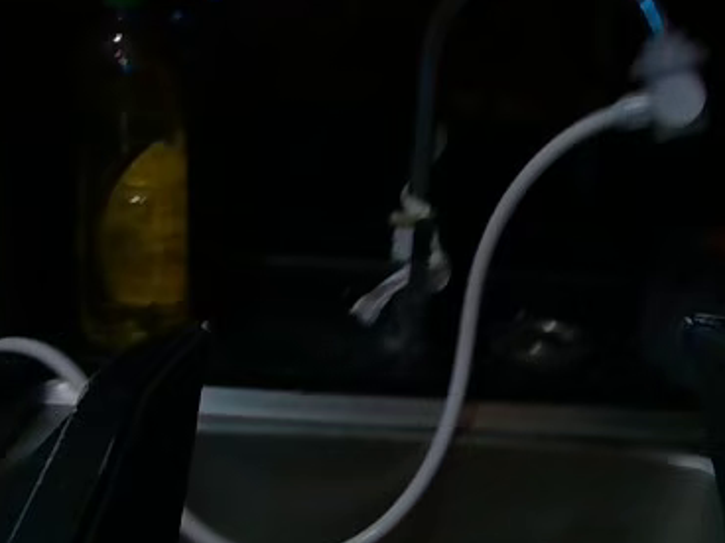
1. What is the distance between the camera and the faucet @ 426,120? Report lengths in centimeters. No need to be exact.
~52 cm.
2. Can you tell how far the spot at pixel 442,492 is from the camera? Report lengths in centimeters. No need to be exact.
~55 cm.
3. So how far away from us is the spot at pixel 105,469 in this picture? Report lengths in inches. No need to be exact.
~3 in.
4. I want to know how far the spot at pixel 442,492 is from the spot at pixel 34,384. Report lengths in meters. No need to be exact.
~0.29 m.
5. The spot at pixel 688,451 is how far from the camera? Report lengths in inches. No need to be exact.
~21 in.
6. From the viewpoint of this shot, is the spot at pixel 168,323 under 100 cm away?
Yes.
